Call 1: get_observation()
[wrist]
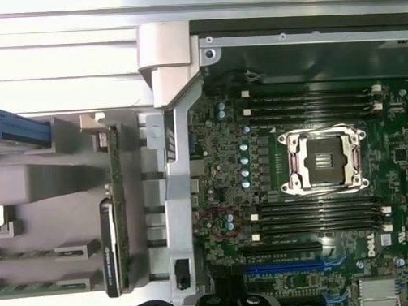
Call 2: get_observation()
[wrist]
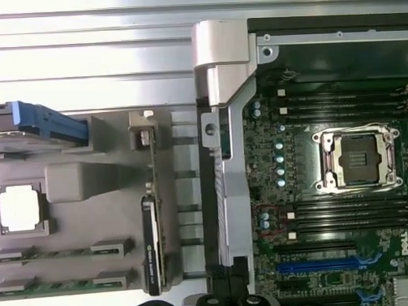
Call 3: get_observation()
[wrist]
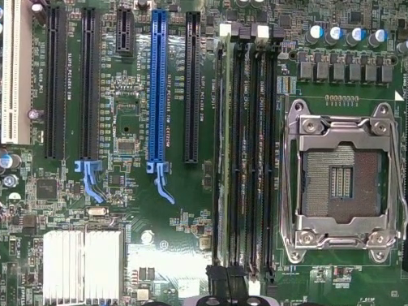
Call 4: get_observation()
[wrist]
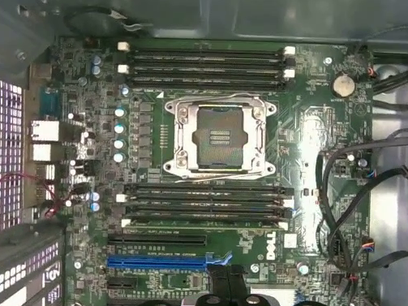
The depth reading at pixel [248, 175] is 295 mm.
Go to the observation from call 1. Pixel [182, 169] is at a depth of 226 mm.
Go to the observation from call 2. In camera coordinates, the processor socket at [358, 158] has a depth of 359 mm.
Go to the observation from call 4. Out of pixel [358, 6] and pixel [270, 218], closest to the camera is pixel [358, 6].
